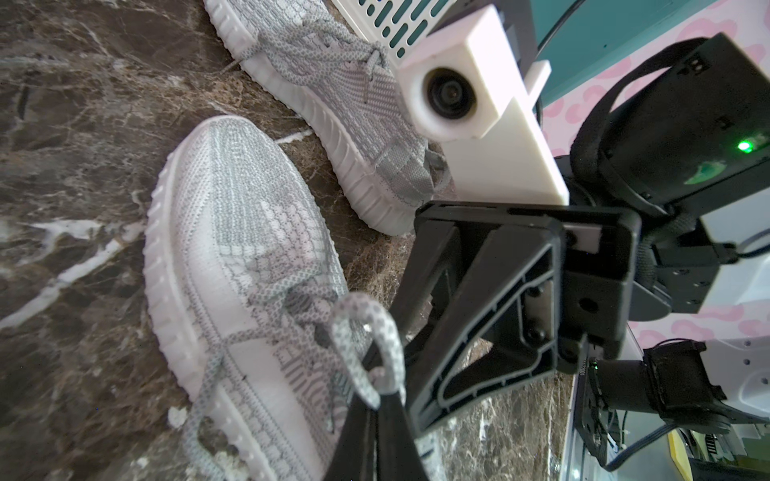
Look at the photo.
Measure the sideways offset of the ribbed sole at (386, 214) from the jaws. Report lengths in centimetres. right: 0.8 cm
vertical gripper-frame offset to the ribbed sole at (386, 214)? Report lengths in centimetres. up: 1.1 cm
Tell me the end-effector-frame translation to the shoe at (319, 69). Report lengths in centimetres. left: 3.6 cm / up: 10.1 cm / forward: 13.8 cm
If the end effector travels 20 cm straight along where it's pointed, does it stop short of the ribbed sole at (386, 214)? no
